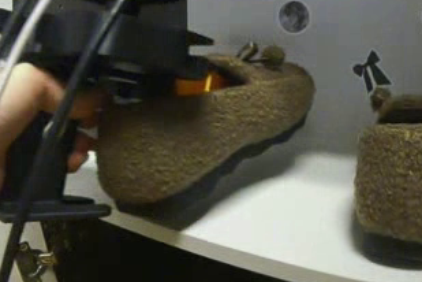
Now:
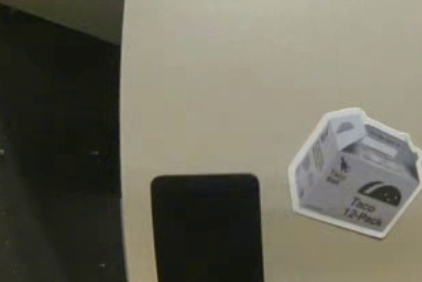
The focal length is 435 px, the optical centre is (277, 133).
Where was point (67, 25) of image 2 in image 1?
out of view
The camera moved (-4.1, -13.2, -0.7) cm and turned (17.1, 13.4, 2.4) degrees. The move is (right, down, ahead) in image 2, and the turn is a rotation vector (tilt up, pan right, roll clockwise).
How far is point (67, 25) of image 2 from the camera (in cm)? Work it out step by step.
In image 1: out of view, so can't triangulate
Depth ≈ 47.4 cm
